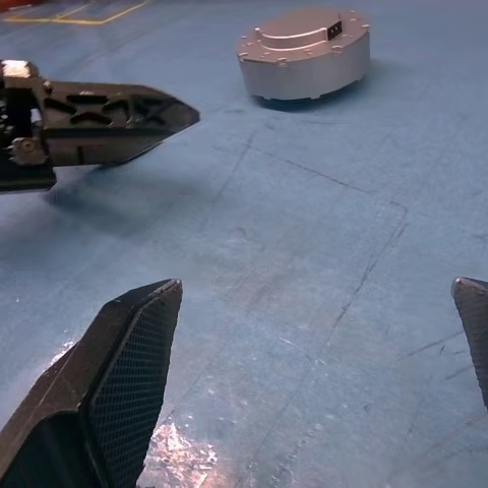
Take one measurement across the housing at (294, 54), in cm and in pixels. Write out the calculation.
Real span ~ 9.0 cm
Endpoints: (238, 59), (369, 49)
Span in the image = sqrt((369 - 238)**2 + (59 - 49)**2) = 131 px
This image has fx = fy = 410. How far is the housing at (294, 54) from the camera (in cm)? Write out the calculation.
Distance from the camera = focal length * real span / span in the image = 410 * 9.0 / 131 = 28.2 cm
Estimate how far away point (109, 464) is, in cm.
6.4
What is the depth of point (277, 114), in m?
0.289
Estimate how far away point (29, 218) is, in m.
0.241
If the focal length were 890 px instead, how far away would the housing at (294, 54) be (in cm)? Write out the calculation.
Distance from the camera = focal length * real span / span in the image = 890 * 9.0 / 131 = 61.1 cm
